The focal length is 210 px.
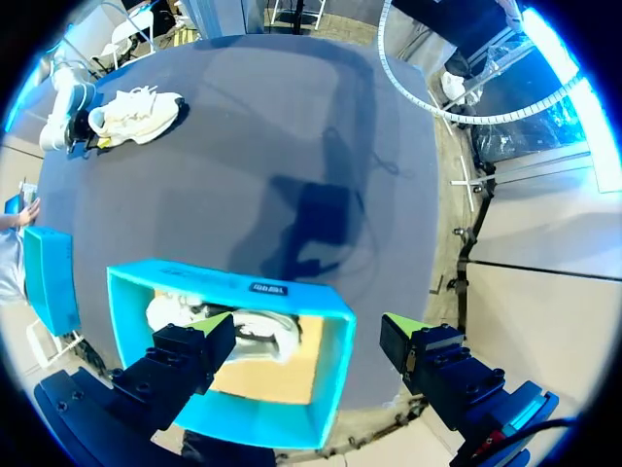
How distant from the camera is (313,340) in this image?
365 millimetres

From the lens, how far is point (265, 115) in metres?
0.360

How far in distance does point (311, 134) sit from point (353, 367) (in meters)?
0.495

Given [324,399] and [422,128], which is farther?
[422,128]

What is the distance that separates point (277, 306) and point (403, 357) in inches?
6.76

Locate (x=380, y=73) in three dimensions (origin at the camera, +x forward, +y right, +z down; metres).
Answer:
(0.387, 0.188, -0.435)

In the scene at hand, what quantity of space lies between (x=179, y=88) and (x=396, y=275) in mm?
681

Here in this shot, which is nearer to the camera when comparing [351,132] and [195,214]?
[195,214]

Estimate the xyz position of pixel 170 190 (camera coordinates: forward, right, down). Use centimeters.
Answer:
(34.1, -28.2, -9.8)

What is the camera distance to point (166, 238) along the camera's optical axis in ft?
1.117

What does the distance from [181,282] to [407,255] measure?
0.410m

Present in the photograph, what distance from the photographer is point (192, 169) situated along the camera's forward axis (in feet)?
1.134

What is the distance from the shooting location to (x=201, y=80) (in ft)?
1.115

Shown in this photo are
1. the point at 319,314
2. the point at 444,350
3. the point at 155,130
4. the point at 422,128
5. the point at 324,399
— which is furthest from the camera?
the point at 422,128

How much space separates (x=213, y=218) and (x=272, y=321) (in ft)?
0.707

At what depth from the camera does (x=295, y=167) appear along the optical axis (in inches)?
14.47

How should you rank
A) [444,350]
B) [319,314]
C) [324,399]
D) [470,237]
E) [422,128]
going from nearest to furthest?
[444,350]
[319,314]
[324,399]
[422,128]
[470,237]

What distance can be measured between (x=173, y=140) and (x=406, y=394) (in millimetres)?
2068

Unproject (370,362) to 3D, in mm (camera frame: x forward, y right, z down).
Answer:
(383, 137, 276)

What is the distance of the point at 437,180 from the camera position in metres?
0.402

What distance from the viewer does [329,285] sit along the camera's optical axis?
37.4 centimetres

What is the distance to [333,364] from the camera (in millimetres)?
260

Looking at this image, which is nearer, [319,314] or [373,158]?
[319,314]
